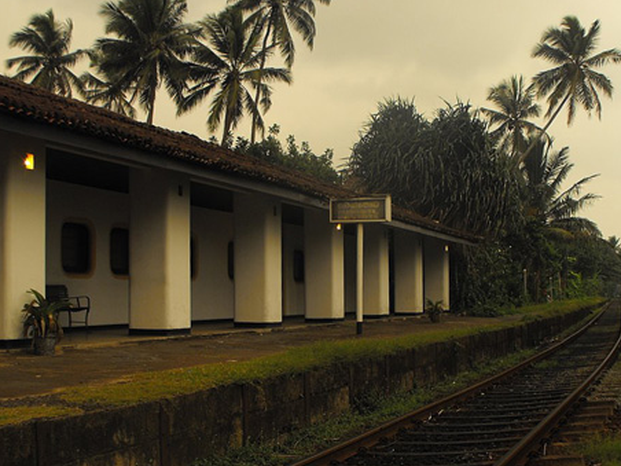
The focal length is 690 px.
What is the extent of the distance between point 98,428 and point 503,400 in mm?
6791

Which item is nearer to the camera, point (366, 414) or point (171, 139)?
point (366, 414)

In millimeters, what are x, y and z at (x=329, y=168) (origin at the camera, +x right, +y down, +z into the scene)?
(1099, -3777, 40539)

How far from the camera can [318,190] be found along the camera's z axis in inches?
710

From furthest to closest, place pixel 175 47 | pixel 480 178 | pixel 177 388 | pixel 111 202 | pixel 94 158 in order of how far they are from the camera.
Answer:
1. pixel 175 47
2. pixel 480 178
3. pixel 111 202
4. pixel 94 158
5. pixel 177 388

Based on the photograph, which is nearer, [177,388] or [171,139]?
[177,388]

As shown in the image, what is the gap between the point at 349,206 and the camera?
611 inches

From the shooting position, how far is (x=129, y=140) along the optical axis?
1153 centimetres

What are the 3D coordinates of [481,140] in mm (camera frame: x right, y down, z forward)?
(7570, -4063, 30430)

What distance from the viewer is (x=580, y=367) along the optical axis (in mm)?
14336

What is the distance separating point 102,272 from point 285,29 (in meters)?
23.5

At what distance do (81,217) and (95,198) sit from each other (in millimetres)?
595

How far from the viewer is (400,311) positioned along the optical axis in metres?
26.3

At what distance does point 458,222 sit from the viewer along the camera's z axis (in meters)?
30.5

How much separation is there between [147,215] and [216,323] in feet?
18.8

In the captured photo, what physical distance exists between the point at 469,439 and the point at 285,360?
8.19ft

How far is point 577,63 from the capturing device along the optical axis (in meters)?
43.8

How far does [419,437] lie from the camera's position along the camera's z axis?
301 inches

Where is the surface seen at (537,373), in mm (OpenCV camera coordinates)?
(4635, 2856, 13814)

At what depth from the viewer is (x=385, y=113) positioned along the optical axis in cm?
3336

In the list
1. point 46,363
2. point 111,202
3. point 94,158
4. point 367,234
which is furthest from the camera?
point 367,234

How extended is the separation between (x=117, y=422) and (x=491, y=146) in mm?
27514

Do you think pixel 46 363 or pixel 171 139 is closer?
pixel 46 363
